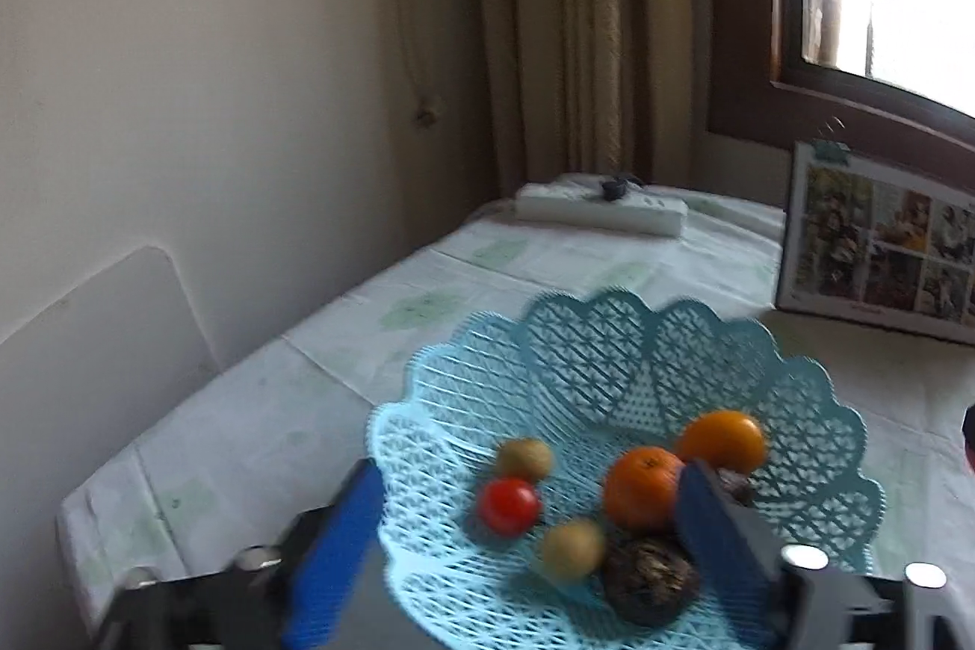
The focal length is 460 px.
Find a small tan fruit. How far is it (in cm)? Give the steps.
Location: (525, 458)
Opposite edges: (496, 453), (553, 464)
Size in the image = sqrt((553 - 496)^2 + (464 - 453)^2) = 58 px
Actual size ≈ 2.7 cm
Distance from the camera = focal length * actual size / size in the image = 460 * 2.7 / 58 = 21.4 cm
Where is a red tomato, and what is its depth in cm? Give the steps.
Location: (509, 505)
Opposite edges: (478, 507), (541, 507)
Size in the image = 541 - 478 = 63 px
Actual size ≈ 2.7 cm
Distance from the camera = focal length * actual size / size in the image = 460 * 2.7 / 63 = 19.7 cm
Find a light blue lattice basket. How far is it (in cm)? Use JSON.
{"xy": [600, 377], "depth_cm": 25.8}
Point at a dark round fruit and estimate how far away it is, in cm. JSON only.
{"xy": [650, 580], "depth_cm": 15.1}
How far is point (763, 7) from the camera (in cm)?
54.3
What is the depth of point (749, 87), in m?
0.648
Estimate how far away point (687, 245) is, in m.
0.441
